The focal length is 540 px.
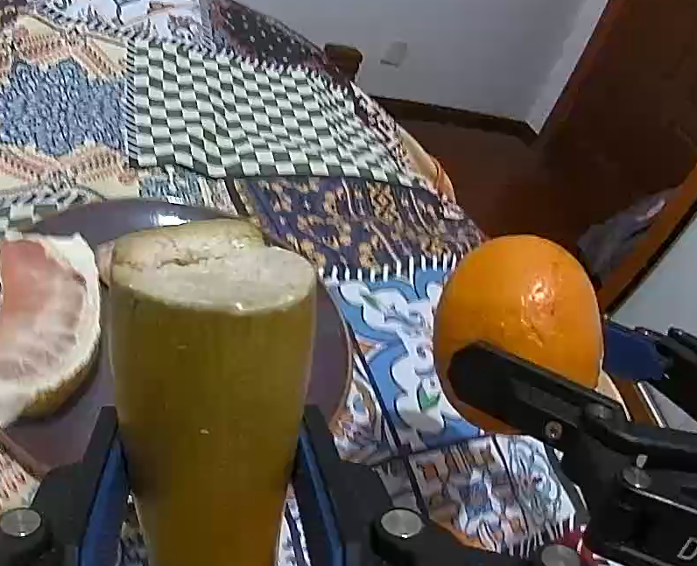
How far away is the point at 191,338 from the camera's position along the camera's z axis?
0.08m

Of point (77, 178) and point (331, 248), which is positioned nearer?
point (77, 178)

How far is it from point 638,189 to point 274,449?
2.04 m

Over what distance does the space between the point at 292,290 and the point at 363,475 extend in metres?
0.04

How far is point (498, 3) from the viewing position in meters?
1.73

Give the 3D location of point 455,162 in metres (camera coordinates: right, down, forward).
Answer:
(0.399, -0.427, 1.893)

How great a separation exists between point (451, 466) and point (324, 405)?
77 mm

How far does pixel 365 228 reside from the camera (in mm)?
397

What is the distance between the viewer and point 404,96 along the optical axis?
6.254 feet

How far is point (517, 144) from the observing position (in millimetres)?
2261

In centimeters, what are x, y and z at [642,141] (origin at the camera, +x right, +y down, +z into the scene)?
(112.9, -50.7, 175.5)

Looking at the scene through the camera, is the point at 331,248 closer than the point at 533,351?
No

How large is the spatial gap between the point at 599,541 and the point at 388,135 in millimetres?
559

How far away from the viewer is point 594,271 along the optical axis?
165.9 cm

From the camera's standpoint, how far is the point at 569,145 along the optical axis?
205.9 centimetres

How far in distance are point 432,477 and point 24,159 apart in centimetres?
32.9

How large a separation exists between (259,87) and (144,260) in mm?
473

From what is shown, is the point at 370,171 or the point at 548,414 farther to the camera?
the point at 370,171

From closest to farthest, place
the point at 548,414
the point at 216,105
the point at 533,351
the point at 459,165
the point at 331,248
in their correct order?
the point at 548,414 → the point at 533,351 → the point at 331,248 → the point at 216,105 → the point at 459,165

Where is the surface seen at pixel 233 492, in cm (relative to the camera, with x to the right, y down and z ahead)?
(-2.0, 4.0, 9.4)

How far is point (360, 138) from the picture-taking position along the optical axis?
0.53 metres

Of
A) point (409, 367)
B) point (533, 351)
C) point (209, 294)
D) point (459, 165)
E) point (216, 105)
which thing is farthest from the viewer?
point (459, 165)

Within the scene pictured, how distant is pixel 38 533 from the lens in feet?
0.21
